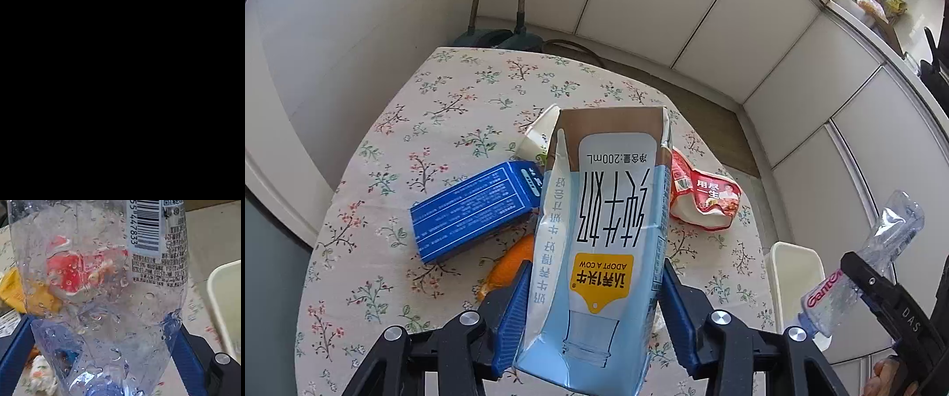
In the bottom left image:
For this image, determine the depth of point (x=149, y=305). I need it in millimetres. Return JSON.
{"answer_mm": 91}

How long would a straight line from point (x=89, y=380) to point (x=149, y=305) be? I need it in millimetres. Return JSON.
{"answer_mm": 45}

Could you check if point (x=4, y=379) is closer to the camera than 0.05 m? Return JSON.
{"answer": false}

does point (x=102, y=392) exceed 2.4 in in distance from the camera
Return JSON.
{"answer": true}

